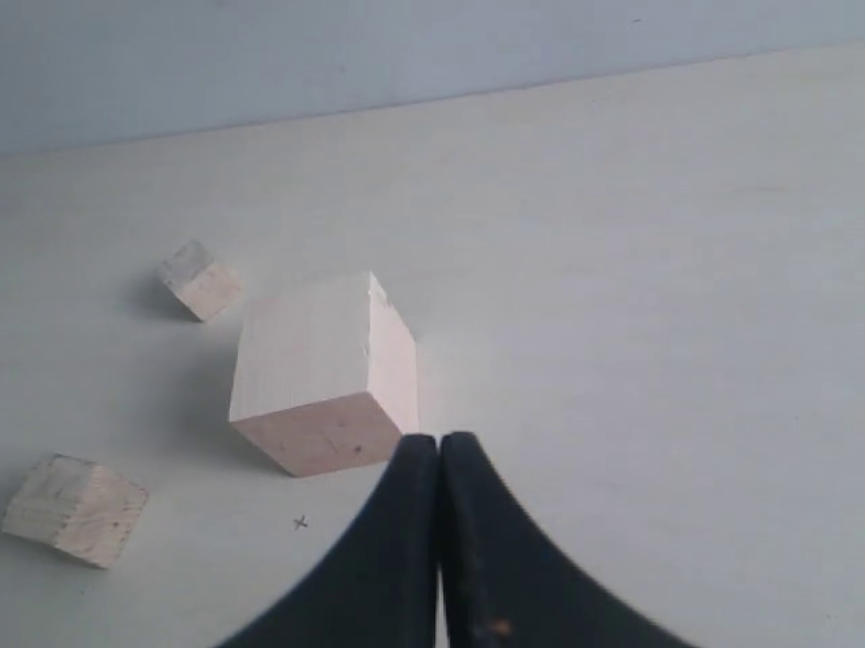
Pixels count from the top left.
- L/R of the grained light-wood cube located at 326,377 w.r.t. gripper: left
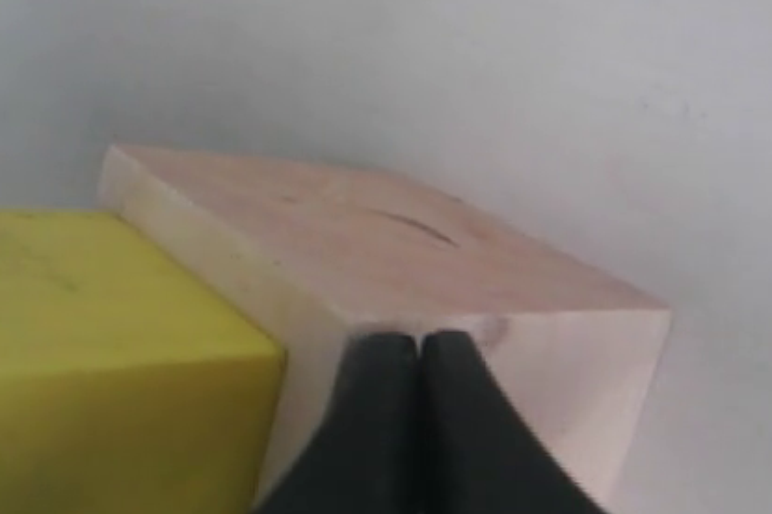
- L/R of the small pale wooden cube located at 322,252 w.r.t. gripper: left
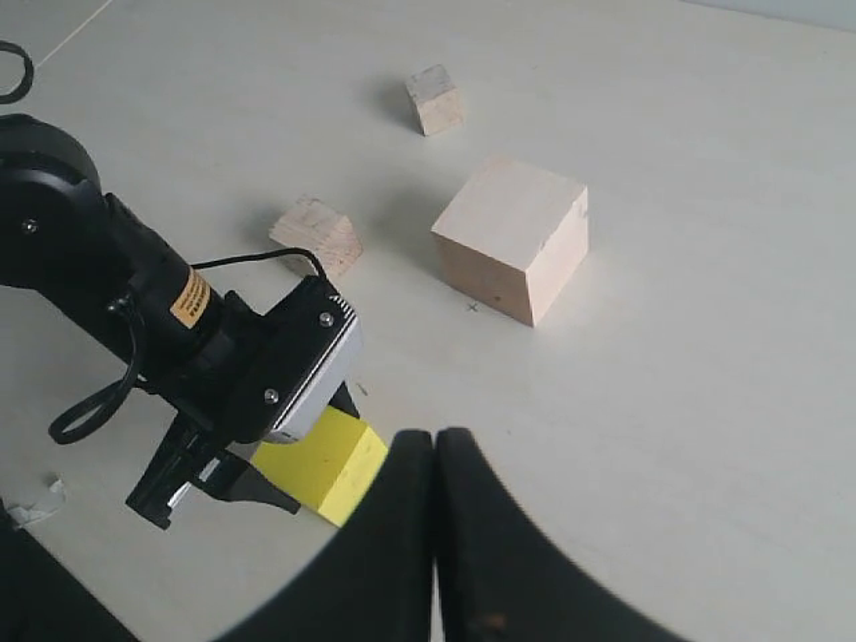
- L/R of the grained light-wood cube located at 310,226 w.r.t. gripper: left
